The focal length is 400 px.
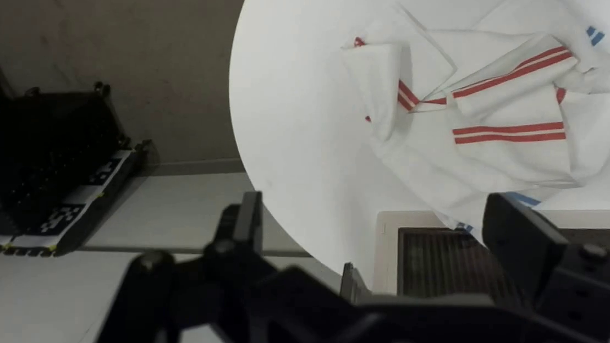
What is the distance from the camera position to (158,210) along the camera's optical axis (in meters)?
1.54

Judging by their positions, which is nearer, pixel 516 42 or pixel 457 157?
pixel 516 42

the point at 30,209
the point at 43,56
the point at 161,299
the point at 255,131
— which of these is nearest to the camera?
the point at 161,299

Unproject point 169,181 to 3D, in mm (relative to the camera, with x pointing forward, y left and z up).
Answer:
(1706, 579, -40)

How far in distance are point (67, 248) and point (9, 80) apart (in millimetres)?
935

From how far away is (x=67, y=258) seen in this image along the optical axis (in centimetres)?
139.8

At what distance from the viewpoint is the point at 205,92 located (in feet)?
5.26

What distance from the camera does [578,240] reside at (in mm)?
656

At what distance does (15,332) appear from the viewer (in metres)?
1.16

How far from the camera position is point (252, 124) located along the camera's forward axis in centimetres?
76.2

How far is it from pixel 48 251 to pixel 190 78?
0.81 meters

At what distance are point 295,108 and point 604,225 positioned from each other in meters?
0.54

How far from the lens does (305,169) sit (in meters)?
0.79

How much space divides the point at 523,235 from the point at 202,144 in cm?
170.3

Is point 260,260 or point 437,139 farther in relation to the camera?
point 437,139

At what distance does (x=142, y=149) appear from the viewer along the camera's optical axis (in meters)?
1.81

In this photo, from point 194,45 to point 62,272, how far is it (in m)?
0.92

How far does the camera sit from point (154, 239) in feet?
4.57

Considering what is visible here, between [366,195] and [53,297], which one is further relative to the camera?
[53,297]

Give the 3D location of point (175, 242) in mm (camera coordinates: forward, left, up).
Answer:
(1362, 440, -239)

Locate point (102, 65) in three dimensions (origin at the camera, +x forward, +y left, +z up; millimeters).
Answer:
(1647, 843, 440)

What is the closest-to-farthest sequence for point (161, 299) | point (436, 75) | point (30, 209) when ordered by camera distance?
point (161, 299) → point (436, 75) → point (30, 209)

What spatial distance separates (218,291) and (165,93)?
167.4 cm
